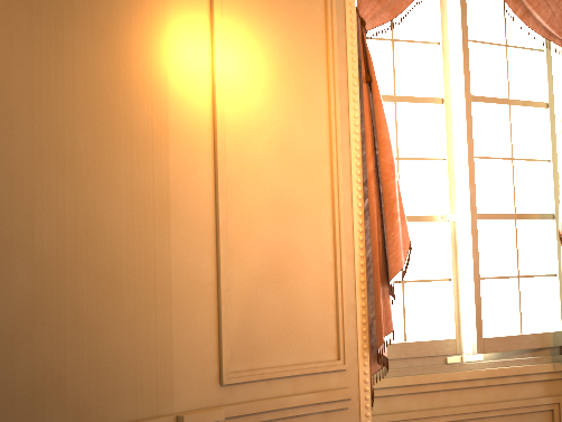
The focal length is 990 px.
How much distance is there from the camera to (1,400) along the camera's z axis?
129 inches

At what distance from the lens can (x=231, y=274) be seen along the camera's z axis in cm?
422

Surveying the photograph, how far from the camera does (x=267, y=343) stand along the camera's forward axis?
4.32 m

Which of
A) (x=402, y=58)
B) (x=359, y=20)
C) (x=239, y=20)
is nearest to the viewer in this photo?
(x=239, y=20)

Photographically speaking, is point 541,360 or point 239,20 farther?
point 541,360

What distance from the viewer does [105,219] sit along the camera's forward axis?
3747 mm

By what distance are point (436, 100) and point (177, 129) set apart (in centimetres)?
166

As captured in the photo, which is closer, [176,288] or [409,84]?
[176,288]

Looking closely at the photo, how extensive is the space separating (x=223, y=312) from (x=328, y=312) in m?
0.60

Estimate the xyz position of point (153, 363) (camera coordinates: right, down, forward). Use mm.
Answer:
(-478, 579, 3887)

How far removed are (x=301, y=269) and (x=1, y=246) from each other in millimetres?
1520

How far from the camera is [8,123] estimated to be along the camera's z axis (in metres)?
3.38

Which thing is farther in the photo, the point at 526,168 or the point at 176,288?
the point at 526,168

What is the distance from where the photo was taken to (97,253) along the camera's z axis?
146 inches

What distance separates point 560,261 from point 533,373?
0.63 meters

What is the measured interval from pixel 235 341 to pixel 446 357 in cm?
135

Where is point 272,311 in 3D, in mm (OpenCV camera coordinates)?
(-33, 436, 4349)

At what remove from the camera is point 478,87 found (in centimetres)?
515

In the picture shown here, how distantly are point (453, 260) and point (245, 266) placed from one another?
133 cm

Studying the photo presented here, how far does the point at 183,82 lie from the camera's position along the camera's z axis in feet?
13.5

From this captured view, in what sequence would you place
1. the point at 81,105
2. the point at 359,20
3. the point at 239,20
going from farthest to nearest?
1. the point at 359,20
2. the point at 239,20
3. the point at 81,105

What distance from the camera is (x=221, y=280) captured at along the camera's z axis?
13.6 feet

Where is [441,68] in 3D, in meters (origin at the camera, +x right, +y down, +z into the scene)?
(0.85, -0.75, 5.18)
